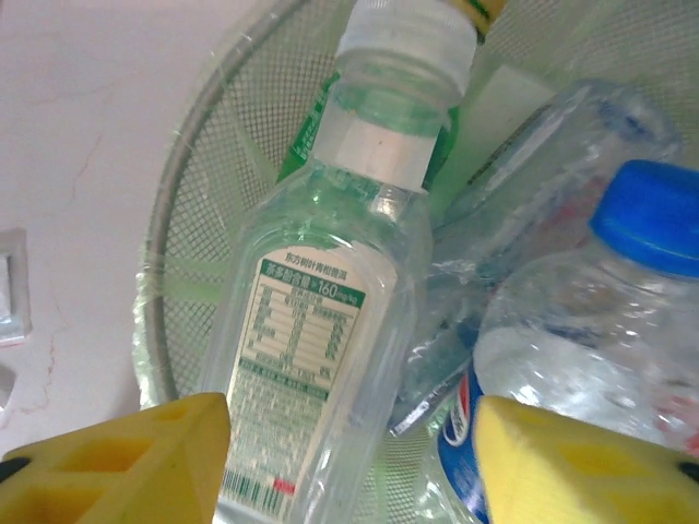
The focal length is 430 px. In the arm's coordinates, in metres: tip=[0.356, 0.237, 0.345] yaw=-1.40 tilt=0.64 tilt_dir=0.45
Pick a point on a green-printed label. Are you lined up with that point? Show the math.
Green-printed label: pixel (318, 317)
Going straight down, the gripper lands at: (420, 344)
Error right in the picture ≈ -0.013 m
Error up in the picture ≈ 0.021 m
Picture right, in the arm's axes = (cos(yaw), sin(yaw)) = (cos(-1.40), sin(-1.40)) = (0.170, -0.985)
Picture up, in the arm's axes = (-sin(yaw), cos(yaw)) = (0.985, 0.170)
Move = error right × picture right + error up × picture up = -0.013 × (0.170, -0.985) + 0.021 × (0.985, 0.170) = (0.018, 0.016) m
Target = tip + move = (0.356, 0.237) + (0.018, 0.016) = (0.374, 0.253) m
Distance to move = √(0.018² + 0.016²) = 0.024 m
Lined up (within 0.02 m)? 0.024 ≥ 0.02, so no
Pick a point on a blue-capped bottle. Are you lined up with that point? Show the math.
Blue-capped bottle: pixel (612, 328)
Going straight down, the gripper lands at: (420, 344)
Error right in the picture ≈ 0.063 m
Error up in the picture ≈ 0.019 m
Picture right, in the arm's axes = (cos(yaw), sin(yaw)) = (cos(-1.40), sin(-1.40)) = (0.170, -0.985)
Picture up, in the arm's axes = (-sin(yaw), cos(yaw)) = (0.985, 0.170)
Move = error right × picture right + error up × picture up = 0.063 × (0.170, -0.985) + 0.019 × (0.985, 0.170) = (0.029, -0.059) m
Target = tip + move = (0.356, 0.237) + (0.029, -0.059) = (0.385, 0.178) m
Distance to move = √(0.029² + (-0.059)²) = 0.066 m
Lined up (within 0.02 m)? 0.066 ≥ 0.02, so no
